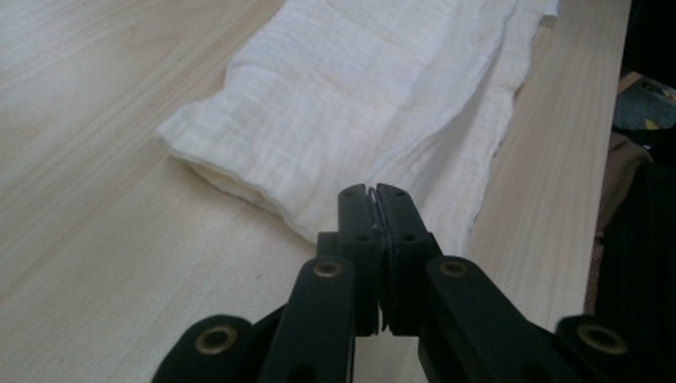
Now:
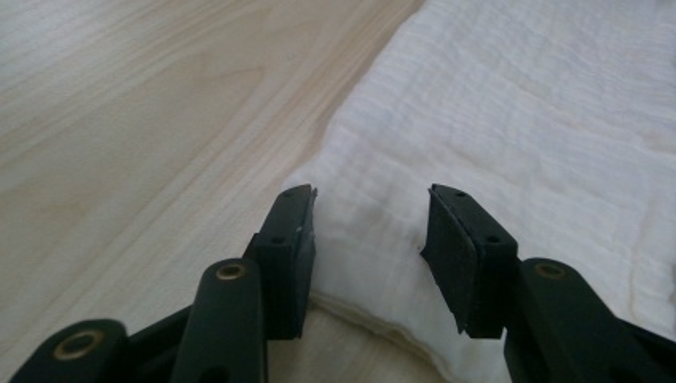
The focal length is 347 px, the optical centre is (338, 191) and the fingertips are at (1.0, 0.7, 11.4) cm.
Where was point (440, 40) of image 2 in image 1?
[316, 7]
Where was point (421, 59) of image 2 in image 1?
[300, 20]
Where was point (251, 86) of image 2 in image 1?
[169, 49]
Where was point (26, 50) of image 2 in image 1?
out of view
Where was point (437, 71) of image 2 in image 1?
[312, 26]
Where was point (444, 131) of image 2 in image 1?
[315, 61]
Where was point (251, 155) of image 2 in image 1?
[166, 94]
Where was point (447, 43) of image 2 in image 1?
[322, 9]
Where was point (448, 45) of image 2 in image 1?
[323, 10]
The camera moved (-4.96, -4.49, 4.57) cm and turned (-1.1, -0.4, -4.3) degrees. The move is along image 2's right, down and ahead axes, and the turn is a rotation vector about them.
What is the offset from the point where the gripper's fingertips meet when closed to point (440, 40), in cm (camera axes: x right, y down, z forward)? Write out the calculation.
Same point in image 1: (316, 7)
Lens distortion: small
Corrected for the turn = (316, 7) rotated by (1.1, 0.4, 4.3) degrees = (332, -3)
Shift in x = 332 - 440 = -108 px
Pixels from centre = 332 - 338 = -6 px
Depth = (focal length * move right - pixels from centre * move ahead) / shift = (347 * (-4.96) - (-6) * 4.57) / (-108) = (-1721.12 - (-27.42)) / (-108) = -1693.7 / (-108) = 15.7 cm
Right of the camera = (x - centre x) * depth / focal length = (440 - 338) * 15.7 / 347 = 4.6 cm
Down from the camera = (y - centre y) * depth / focal length = (40 - 191) * 15.7 / 347 = -6.8 cm
From the fingertips = (right, down, depth) - fingertips = (4.6, -6.8, 15.7) - (1.0, 0.7, 11.4) = (3.6, -7.5, 4.3) cm
If I closed now, would that point be between the fingertips? no
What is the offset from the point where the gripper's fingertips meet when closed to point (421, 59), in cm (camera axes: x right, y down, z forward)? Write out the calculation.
Same point in image 1: (300, 20)
Lens distortion: small
Corrected for the turn = (300, 20) rotated by (1.1, 0.4, 4.3) degrees = (315, 9)
Shift in x = 315 - 421 = -106 px
Pixels from centre = 315 - 338 = -23 px
Depth = (focal length * move right - pixels from centre * move ahead) / shift = (347 * (-4.96) - (-23) * 4.57) / (-106) = (-1721.12 - (-105.11)) / (-106) = -1616.01 / (-106) = 15.2 cm
Right of the camera = (x - centre x) * depth / focal length = (421 - 338) * 15.2 / 347 = 3.6 cm
Down from the camera = (y - centre y) * depth / focal length = (59 - 191) * 15.2 / 347 = -5.8 cm
From the fingertips = (right, down, depth) - fingertips = (3.6, -5.8, 15.2) - (1.0, 0.7, 11.4) = (2.6, -6.5, 3.8) cm
If I closed now, would that point be between the fingertips? no
